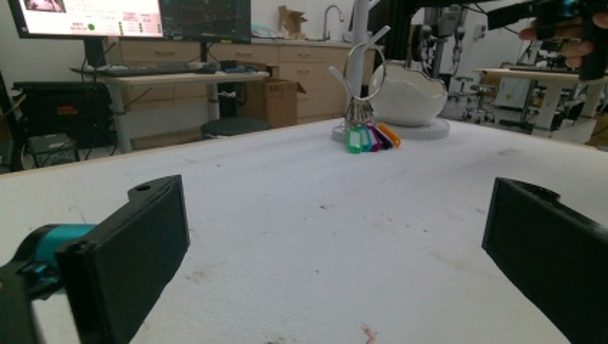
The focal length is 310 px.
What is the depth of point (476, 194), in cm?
32.4
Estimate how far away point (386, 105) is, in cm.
53.2
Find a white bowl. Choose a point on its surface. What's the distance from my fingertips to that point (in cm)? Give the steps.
Where the fingertips would meet: at (330, 192), depth ≈ 11.4 cm
White bowl: at (407, 103), depth ≈ 51.2 cm
Ahead = object depth - fingertip depth = 51.2 - 11.4 = 39.8 cm
Right of the fingertips ≈ 16.1 cm
Down from the fingertips ≈ -12.0 cm
Total distance = sqrt(ahead^2 + right^2 + down^2) = sqrt(39.8^2 + 16.1^2 + (-12.0)^2) = 44.6 cm
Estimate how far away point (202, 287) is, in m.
0.187
